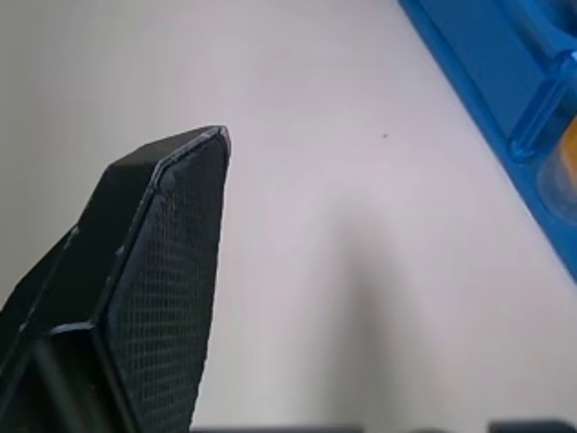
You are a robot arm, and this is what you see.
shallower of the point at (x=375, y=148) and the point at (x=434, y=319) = the point at (x=434, y=319)
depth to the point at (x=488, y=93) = 20.7 cm
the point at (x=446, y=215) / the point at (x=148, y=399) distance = 14.2 cm
